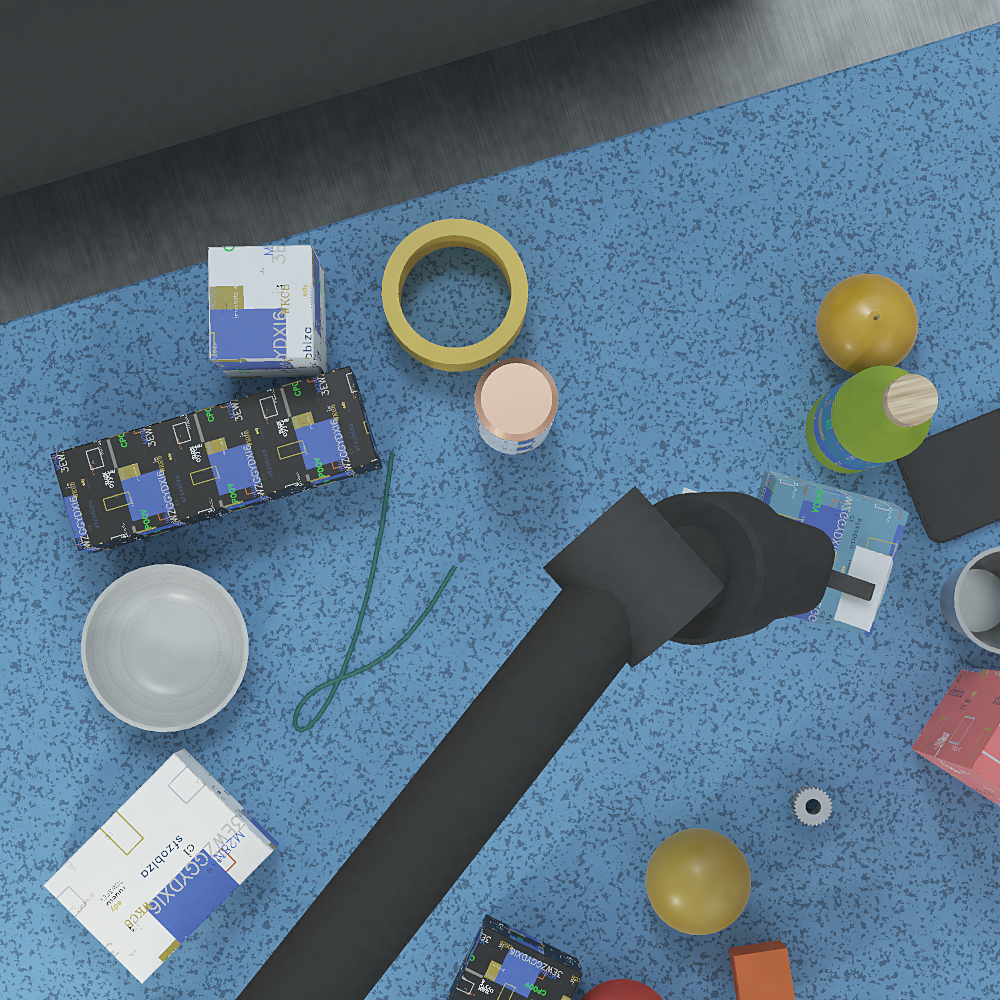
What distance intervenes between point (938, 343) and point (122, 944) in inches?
27.02

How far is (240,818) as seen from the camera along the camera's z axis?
147.9 centimetres

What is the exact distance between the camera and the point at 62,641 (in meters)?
1.53

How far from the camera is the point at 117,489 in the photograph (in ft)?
4.81

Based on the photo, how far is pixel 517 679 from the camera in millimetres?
953

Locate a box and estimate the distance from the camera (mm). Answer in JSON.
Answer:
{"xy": [216, 461], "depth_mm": 1468}

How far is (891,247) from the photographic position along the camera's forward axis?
1.55 m

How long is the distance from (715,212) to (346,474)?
0.32 meters

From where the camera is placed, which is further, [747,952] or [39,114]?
[39,114]

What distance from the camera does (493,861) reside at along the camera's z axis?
5.006ft

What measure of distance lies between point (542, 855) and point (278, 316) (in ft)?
1.35

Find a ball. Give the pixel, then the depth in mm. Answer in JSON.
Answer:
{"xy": [698, 881], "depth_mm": 1457}

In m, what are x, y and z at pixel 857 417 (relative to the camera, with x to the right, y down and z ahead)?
(0.221, -0.051, 1.379)

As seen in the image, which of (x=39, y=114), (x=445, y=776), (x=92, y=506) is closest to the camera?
(x=445, y=776)

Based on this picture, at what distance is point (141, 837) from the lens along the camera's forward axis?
1475 millimetres

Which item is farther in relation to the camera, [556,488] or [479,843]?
[556,488]

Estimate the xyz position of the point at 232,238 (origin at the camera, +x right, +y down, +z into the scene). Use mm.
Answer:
(-269, -263, 2245)

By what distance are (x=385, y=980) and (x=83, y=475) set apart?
1.309ft

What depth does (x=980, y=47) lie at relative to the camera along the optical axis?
155.4cm
